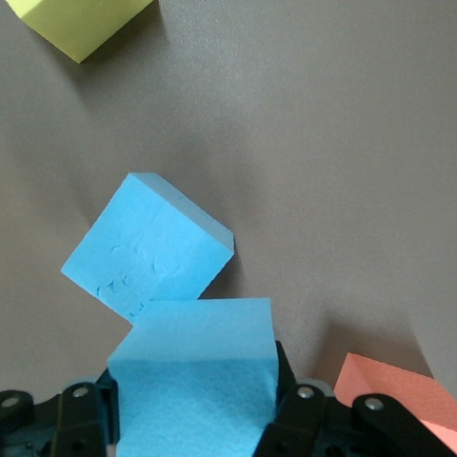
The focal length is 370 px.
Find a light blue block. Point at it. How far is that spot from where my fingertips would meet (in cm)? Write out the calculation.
Where the fingertips would meet: pixel (203, 372), depth ~ 16.4 cm
Light blue block: pixel (152, 247), depth ~ 17.2 cm
Forward = object depth - fingertip depth = 17.2 - 16.4 = 0.8 cm
Right of the fingertips ~ -2.4 cm
Down from the fingertips ~ -5.5 cm
Distance = sqrt(forward**2 + right**2 + down**2) = sqrt(0.8**2 + (-2.4)**2 + (-5.5)**2) = 6.1 cm
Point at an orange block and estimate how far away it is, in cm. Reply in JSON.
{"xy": [364, 375], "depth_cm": 21.1}
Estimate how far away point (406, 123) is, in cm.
21.9
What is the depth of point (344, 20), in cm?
21.3
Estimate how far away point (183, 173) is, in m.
0.23
